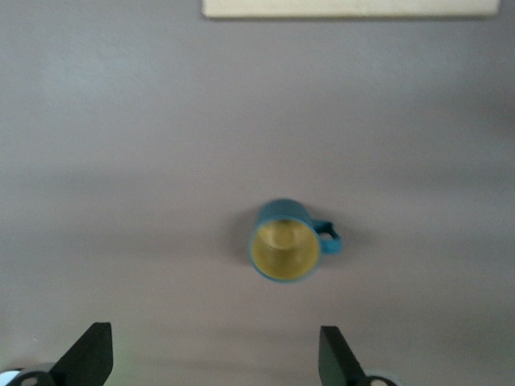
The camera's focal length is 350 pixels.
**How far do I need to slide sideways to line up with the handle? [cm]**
Right 11.8 centimeters

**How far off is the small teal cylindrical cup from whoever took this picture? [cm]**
Roughly 48.8 centimeters

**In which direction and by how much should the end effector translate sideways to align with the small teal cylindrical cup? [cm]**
Right 7.9 centimeters

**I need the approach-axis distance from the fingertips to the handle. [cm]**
Roughly 24.5 centimeters

